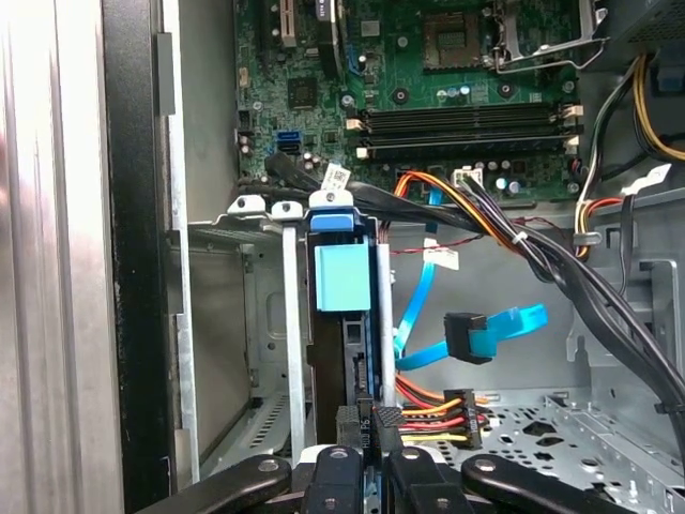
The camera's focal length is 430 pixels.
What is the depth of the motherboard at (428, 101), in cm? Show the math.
Actual size ≈ 24.3 cm
Edges: (238, 101), (577, 101)
Size in pixels = 577 - 238 = 339 px
Distance from the camera = focal length · actual size / size in pixels = 430 · 24.3 / 339 = 30.8 cm
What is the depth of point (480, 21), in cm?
30.1
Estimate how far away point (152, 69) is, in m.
0.156
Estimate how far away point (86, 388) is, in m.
0.340
